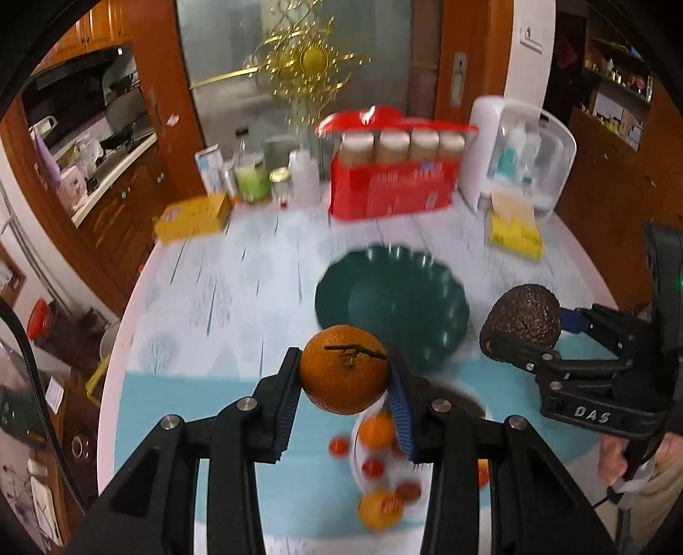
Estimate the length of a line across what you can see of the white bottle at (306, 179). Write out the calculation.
Real size ≈ 6.1 cm
Edges: (291, 179), (319, 179)
Size in the image = 319 − 291 = 28 px
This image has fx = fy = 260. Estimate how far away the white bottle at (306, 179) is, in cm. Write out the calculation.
Distance from the camera = focal length × real size / size in the image = 260 × 6.1 / 28 = 56.6 cm
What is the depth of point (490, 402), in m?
0.311
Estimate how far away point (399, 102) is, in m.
0.538
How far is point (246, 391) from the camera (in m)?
0.336
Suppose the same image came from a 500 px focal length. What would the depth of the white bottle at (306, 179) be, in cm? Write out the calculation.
Distance from the camera = focal length × real size / size in the image = 500 × 6.1 / 28 = 108.9 cm
